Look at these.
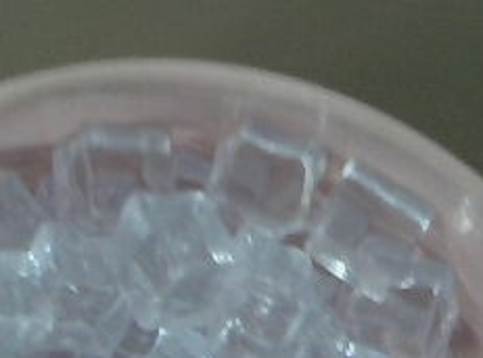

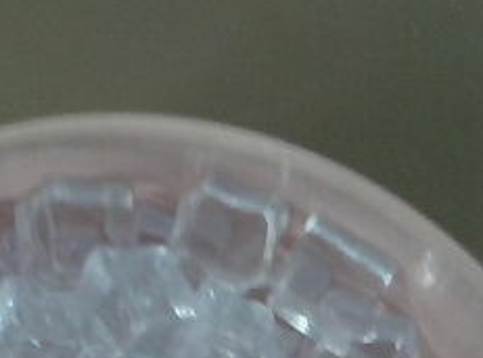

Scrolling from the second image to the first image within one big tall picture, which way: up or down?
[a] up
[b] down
[b] down
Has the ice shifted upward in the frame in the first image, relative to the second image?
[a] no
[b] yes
[b] yes
